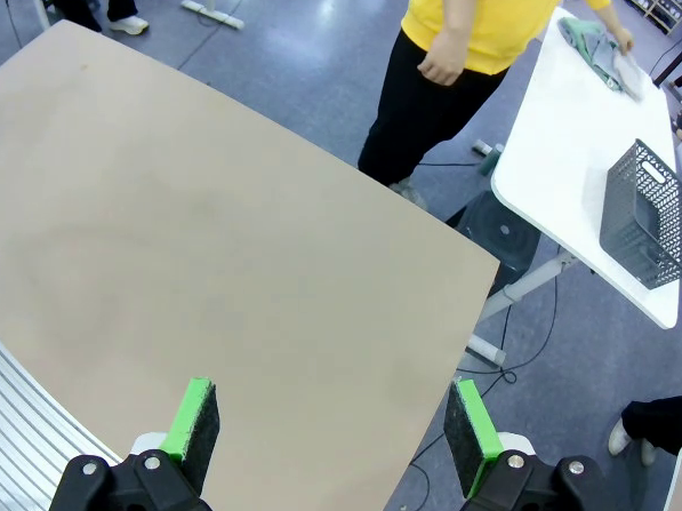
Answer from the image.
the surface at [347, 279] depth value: 63 cm
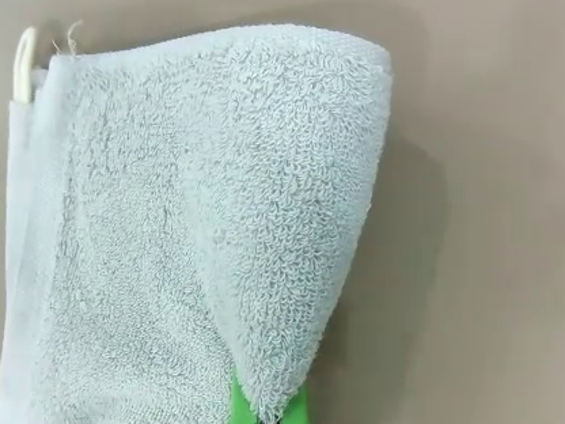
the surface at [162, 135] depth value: 16 cm
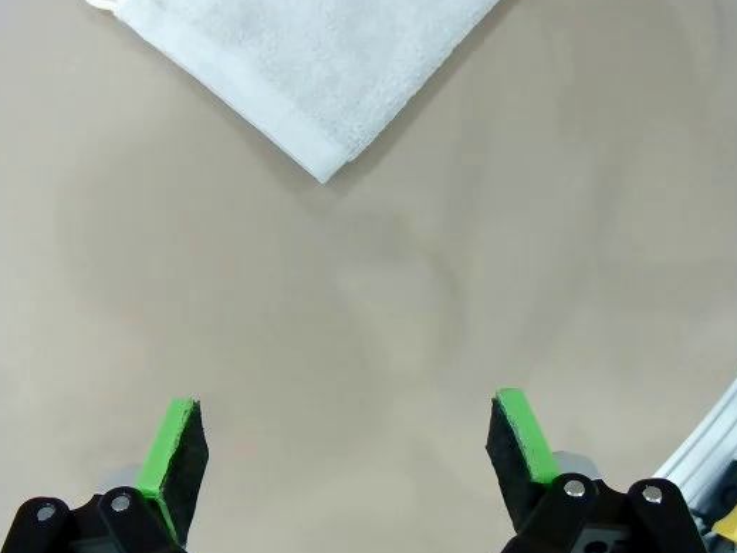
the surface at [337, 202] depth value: 27 cm
